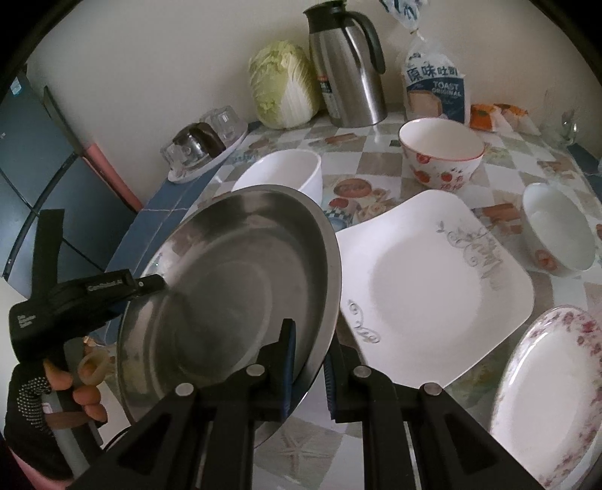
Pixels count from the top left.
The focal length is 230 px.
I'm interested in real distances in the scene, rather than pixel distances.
[request] What is the distance between the point at (x=114, y=331) and the point at (x=396, y=81), measured point to point?
[reply] approximately 30.9 inches
[request] Of the point at (x=228, y=357) and the point at (x=113, y=230), which has the smaller depth?
[reply] the point at (x=228, y=357)
[request] Say how far the point at (x=113, y=230) is from the point at (x=256, y=279).
[reply] approximately 56.4 inches
[request] Depth estimate for the point at (x=396, y=81), please.
[reply] approximately 14.4 inches
